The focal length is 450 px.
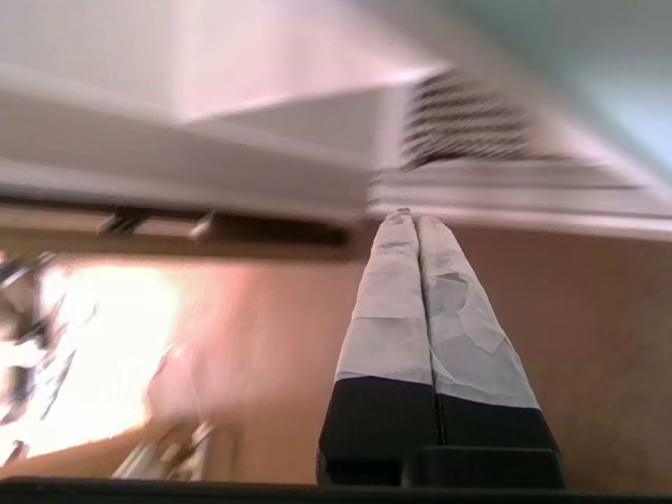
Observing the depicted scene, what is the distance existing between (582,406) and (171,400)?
1.628 m

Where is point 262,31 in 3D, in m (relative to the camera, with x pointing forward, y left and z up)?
(0.527, 0.083, 0.255)

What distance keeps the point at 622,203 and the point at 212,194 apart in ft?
2.182

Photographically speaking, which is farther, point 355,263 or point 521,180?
point 355,263

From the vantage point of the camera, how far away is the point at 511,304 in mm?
842

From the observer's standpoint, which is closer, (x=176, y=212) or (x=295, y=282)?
(x=176, y=212)

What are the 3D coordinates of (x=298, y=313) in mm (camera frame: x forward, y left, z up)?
(1289, 102, -175)

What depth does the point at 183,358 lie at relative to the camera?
1.809 meters

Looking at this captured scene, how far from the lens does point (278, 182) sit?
880mm

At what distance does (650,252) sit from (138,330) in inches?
81.50

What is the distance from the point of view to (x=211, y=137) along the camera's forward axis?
2.499 feet

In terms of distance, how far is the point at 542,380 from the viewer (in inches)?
31.20

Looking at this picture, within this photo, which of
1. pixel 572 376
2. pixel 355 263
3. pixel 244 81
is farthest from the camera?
pixel 355 263

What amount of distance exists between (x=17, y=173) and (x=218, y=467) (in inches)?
51.93

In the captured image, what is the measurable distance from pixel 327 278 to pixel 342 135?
404mm

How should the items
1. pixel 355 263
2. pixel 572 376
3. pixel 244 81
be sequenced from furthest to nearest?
pixel 355 263, pixel 572 376, pixel 244 81

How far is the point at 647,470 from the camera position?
26.27 inches

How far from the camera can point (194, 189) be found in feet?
2.536

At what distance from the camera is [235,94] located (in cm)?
57.0

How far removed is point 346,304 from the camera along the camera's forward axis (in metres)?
1.151

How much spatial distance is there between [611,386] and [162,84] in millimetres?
867

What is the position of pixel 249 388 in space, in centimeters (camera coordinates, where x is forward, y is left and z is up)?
(145.2, 27.0, -43.4)

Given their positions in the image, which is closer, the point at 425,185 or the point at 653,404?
the point at 653,404
